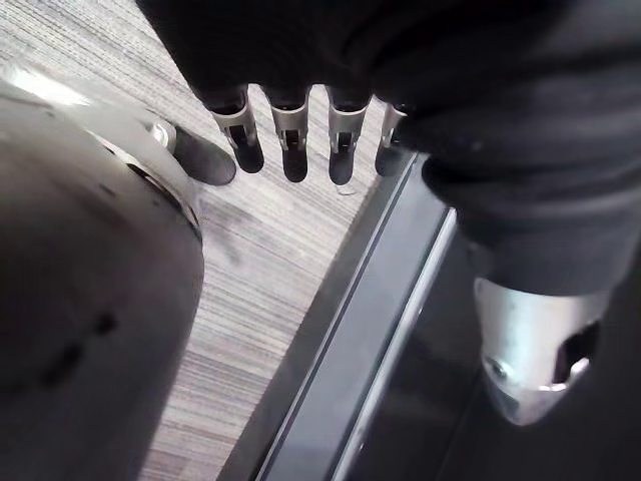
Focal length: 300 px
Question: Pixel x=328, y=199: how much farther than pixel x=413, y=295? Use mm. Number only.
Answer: 88

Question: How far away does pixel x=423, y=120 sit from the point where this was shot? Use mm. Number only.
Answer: 63

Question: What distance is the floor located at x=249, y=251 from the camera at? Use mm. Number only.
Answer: 564

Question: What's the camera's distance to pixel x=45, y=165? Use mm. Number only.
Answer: 92

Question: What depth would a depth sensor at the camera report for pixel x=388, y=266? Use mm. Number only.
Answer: 509

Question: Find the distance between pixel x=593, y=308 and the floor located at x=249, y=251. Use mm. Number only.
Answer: 533

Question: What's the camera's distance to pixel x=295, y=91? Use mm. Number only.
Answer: 92

